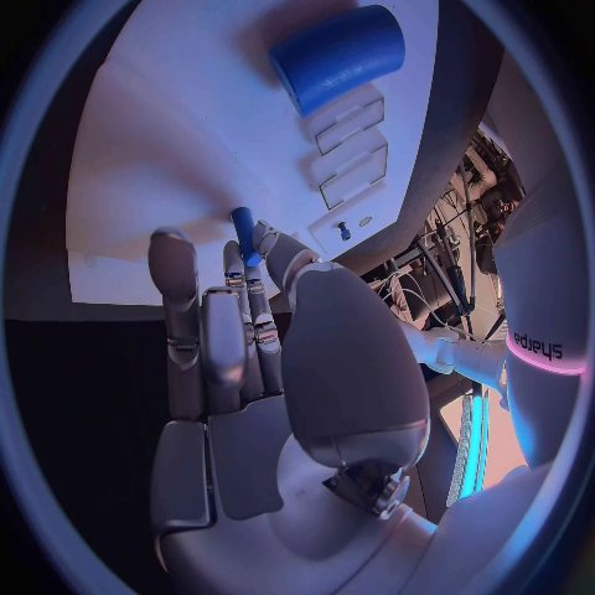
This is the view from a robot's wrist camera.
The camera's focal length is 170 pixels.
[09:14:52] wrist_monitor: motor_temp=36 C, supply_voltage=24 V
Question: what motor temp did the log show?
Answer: 36 c

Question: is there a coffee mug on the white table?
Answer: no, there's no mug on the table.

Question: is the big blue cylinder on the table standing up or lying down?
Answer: lying on its side

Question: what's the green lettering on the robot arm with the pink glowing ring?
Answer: the lettering is black, not green

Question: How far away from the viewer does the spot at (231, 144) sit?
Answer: ~8.5 cm

